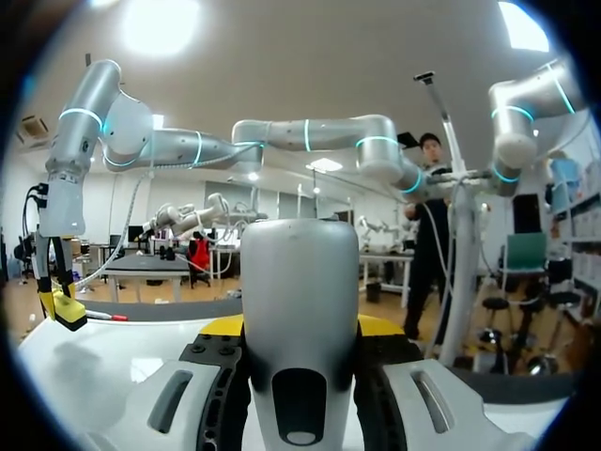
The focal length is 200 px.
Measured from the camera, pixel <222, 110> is 2.13 m away.
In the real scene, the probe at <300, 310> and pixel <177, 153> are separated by 0.46 m, point to point.
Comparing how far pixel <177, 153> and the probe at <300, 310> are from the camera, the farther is pixel <177, 153>.
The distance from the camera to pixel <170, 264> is 1.27 m.
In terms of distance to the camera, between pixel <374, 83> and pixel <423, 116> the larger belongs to pixel <423, 116>.
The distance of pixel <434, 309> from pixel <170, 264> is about 2.88 m.
